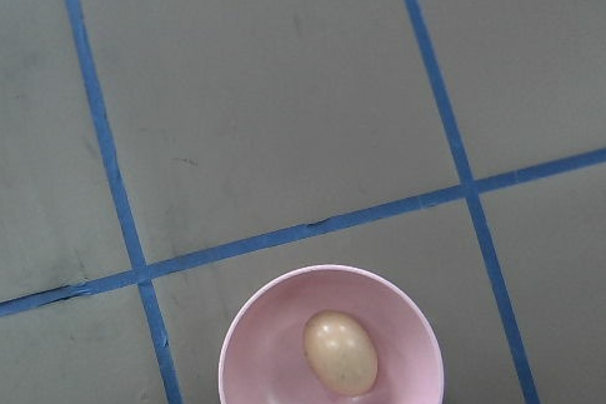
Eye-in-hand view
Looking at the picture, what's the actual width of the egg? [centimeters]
4.3 centimetres
